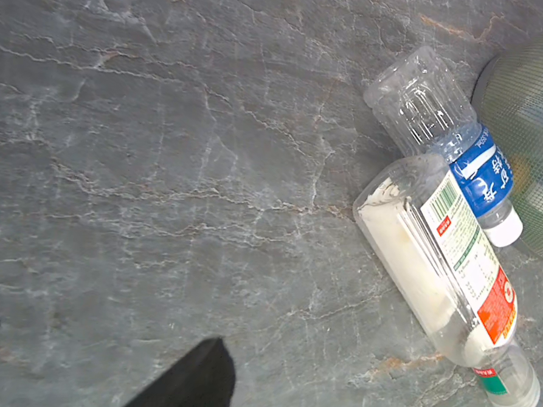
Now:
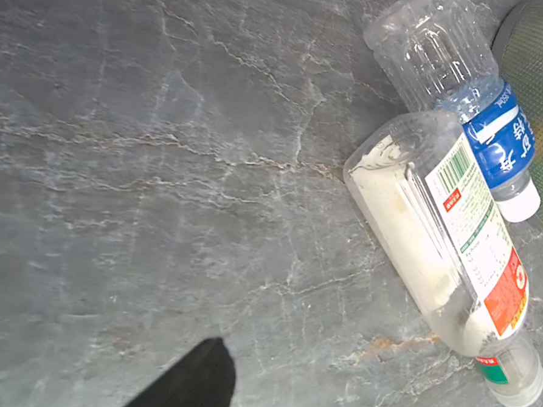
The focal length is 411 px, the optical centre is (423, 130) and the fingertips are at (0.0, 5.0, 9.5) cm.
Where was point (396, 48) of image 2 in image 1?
[391, 105]
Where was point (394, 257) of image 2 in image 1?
[399, 281]
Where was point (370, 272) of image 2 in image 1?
[378, 298]
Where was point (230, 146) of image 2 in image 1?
[259, 194]
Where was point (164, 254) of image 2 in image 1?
[210, 287]
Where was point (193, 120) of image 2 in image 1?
[230, 175]
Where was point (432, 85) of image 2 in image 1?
[422, 134]
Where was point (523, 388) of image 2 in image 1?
[520, 397]
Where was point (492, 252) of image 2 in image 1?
[482, 270]
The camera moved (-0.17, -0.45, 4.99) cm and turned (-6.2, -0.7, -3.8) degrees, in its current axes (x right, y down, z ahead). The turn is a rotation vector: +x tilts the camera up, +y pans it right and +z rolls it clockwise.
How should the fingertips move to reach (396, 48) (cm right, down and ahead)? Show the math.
In image 1: (391, 105)
Lens distortion: small, but non-square pixels can throw off triangulation
Estimated depth ≈ 23.1 cm
Right of the camera ≈ -1.5 cm
Down from the camera ≈ -4.4 cm
From the fingertips = (right, down, depth) − fingertips = (-1.5, -4.4, 23.1) − (0.0, 5.0, 9.5) = (-1.5, -9.4, 13.6) cm
Between the fingers? no
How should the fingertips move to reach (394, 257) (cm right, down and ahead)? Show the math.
In image 1: (399, 281)
Lens distortion: small, but non-square pixels can throw off triangulation
Estimated depth ≈ 23.0 cm
Right of the camera ≈ -1.6 cm
Down from the camera ≈ 6.6 cm
From the fingertips = (right, down, depth) − fingertips = (-1.6, 6.6, 23.0) − (0.0, 5.0, 9.5) = (-1.6, 1.6, 13.5) cm
Between the fingers? no
